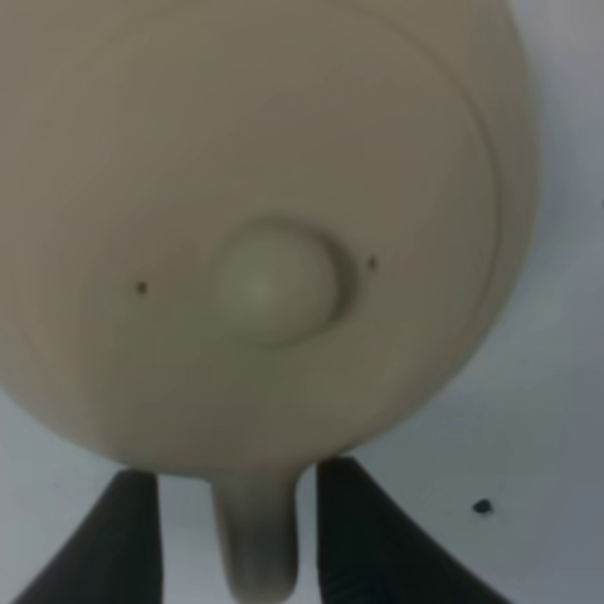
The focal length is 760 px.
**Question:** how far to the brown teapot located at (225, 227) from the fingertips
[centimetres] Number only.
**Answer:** 4.4

